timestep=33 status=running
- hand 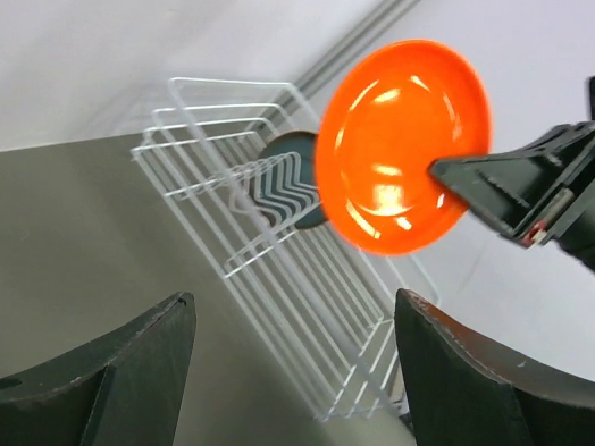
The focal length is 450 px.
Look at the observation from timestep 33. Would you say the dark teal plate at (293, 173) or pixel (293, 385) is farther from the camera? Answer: dark teal plate at (293, 173)
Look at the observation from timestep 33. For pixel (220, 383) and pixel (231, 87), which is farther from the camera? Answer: pixel (231, 87)
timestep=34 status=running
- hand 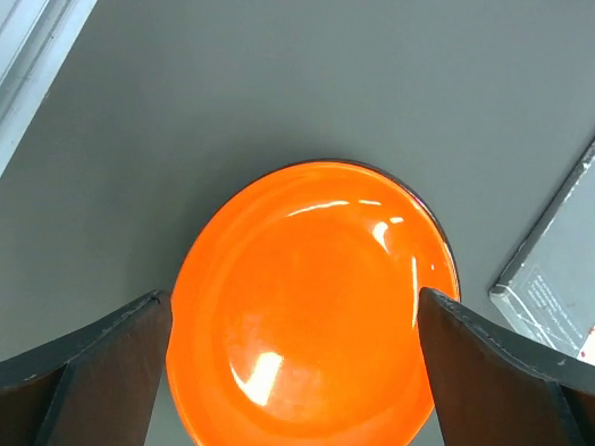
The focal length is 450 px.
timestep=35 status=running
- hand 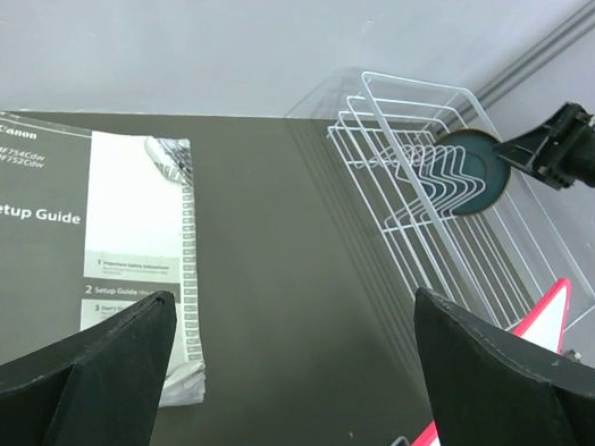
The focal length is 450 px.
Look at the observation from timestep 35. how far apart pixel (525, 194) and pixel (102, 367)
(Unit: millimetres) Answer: 887
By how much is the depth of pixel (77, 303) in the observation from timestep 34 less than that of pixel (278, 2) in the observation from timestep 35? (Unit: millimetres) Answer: 251
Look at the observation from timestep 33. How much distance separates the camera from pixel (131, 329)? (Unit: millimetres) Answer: 107
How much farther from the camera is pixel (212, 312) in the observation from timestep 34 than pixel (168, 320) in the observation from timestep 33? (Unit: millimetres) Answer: 76
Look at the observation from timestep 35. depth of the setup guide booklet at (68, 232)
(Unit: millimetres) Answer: 371
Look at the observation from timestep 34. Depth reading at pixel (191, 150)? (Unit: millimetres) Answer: 206
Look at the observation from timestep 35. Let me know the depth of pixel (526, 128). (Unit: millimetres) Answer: 825
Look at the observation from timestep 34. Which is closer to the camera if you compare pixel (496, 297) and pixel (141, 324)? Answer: pixel (141, 324)
